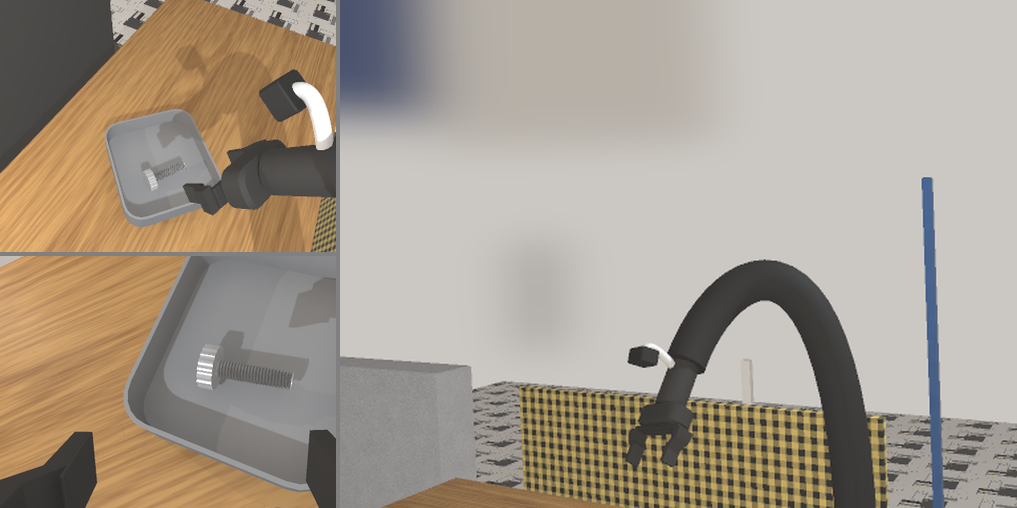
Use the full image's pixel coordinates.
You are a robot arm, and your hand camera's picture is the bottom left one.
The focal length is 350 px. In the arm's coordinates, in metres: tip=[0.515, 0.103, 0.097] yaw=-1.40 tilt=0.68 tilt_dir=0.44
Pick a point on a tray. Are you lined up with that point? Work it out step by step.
Tray: pixel (266, 327)
Where the gripper would land if it went straight down: (243, 481)
Gap right in the image ≈ 0.029 m
Gap up in the image ≈ 0.134 m
Image right, in the arm's axes = (cos(yaw), sin(yaw)) = (cos(-1.40), sin(-1.40)) = (0.170, -0.985)
Image up, in the arm's axes = (-sin(yaw), cos(yaw)) = (0.985, 0.170)
Move = gap right * image right + gap up * image up = 0.029 * (0.170, -0.985) + 0.134 * (0.985, 0.170) = (0.137, -0.006) m
Target = tip + move = (0.515, 0.103) + (0.137, -0.006) = (0.652, 0.097) m
Distance to move = sqrt(0.137^2 + (-0.006)^2) = 0.137 m
Lined up (within 0.02 m)? 0.137 >= 0.02, so no
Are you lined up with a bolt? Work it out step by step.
Bolt: pixel (233, 371)
Where the gripper would land if it went straight down: (243, 481)
Gap right in the image ≈ -0.001 m
Gap up in the image ≈ 0.084 m
Image right, in the arm's axes = (cos(yaw), sin(yaw)) = (cos(-1.40), sin(-1.40)) = (0.170, -0.985)
Image up, in the arm's axes = (-sin(yaw), cos(yaw)) = (0.985, 0.170)
Move = gap right * image right + gap up * image up = -0.001 * (0.170, -0.985) + 0.084 * (0.985, 0.170) = (0.083, 0.015) m
Target = tip + move = (0.515, 0.103) + (0.083, 0.015) = (0.598, 0.118) m
Distance to move = sqrt(0.083^2 + 0.015^2) = 0.084 m
Lined up (within 0.02 m)? 0.084 >= 0.02, so no
